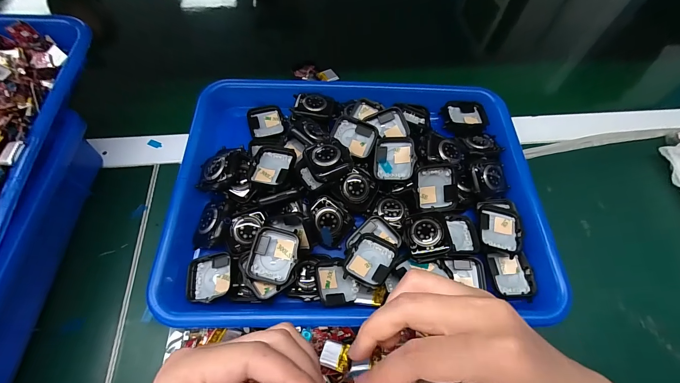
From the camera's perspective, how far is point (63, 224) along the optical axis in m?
0.260

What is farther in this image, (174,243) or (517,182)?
(517,182)

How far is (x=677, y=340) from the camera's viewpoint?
0.286 meters

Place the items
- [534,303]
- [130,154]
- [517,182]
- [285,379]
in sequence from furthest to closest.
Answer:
[130,154]
[517,182]
[534,303]
[285,379]

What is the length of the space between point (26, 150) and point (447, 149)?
0.333 meters

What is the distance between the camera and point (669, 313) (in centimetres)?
29.9

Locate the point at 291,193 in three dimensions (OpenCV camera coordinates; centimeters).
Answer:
(-4.1, 0.2, 25.9)

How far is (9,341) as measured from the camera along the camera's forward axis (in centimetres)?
22.0

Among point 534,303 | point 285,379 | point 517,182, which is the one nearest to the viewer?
point 285,379

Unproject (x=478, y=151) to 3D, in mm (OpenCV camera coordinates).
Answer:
(138, -40, 305)

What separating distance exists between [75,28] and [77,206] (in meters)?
0.159

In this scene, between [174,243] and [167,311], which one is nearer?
[167,311]

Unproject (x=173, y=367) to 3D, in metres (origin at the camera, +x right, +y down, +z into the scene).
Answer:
(-0.077, 0.081, 0.142)

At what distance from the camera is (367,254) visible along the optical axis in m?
0.261

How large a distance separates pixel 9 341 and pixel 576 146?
54.8 cm

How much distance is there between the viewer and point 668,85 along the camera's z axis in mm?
849

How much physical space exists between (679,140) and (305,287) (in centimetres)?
42.8

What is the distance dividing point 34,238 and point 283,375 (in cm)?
23.1

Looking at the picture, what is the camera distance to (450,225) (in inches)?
10.85

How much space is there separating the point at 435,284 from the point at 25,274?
0.291 meters

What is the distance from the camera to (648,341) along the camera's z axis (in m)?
0.258

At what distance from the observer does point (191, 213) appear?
0.265 metres

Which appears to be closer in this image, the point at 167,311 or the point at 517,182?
the point at 167,311
